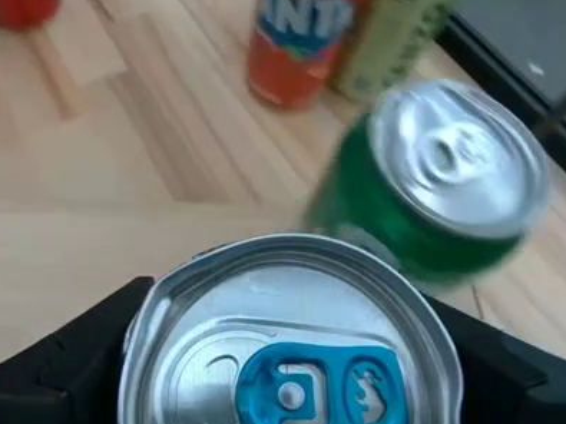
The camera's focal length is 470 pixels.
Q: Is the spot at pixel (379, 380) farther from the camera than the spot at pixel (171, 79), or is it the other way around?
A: spot at pixel (171, 79)
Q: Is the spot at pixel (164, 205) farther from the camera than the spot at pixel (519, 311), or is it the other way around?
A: spot at pixel (519, 311)
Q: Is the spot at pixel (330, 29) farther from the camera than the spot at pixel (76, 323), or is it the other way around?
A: spot at pixel (330, 29)
